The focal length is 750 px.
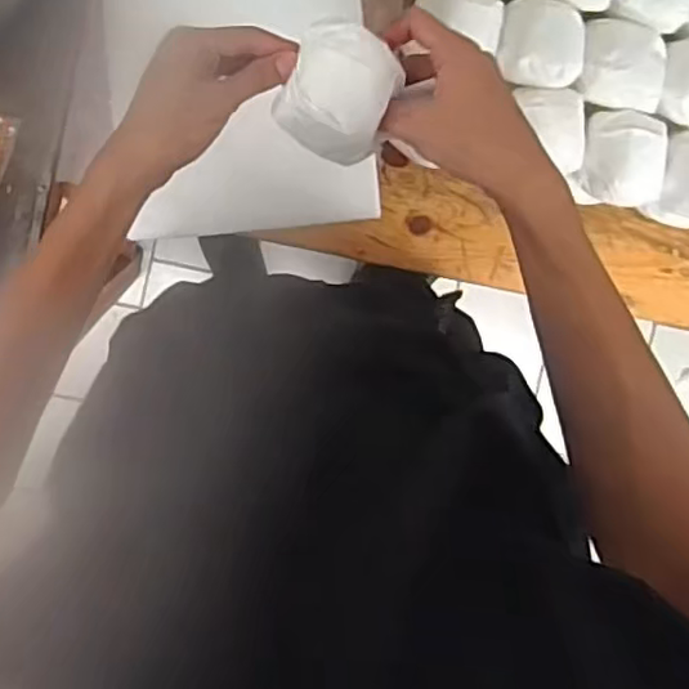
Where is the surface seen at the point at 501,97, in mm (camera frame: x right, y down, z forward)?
(97, -153, 453)

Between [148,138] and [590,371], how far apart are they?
11.22 inches

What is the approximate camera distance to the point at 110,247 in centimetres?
44.5

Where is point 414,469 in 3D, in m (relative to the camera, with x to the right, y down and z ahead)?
(0.050, 0.086, 0.630)

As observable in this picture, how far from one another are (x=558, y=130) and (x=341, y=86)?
29.0cm

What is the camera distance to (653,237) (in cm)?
77.1

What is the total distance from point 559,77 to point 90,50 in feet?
1.381

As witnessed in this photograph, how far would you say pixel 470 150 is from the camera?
1.459 feet

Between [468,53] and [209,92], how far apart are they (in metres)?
0.164

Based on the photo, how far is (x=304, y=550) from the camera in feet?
2.076

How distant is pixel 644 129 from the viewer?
65.7 cm

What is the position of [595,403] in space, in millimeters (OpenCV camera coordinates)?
(135, 25, 454)

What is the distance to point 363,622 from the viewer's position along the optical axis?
1.989 ft

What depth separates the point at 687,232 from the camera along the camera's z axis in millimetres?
770

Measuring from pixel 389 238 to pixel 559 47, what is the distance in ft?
0.770

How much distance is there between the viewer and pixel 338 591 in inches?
24.35

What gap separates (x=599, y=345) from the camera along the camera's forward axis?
1.457ft

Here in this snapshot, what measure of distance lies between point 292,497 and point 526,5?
0.454 m
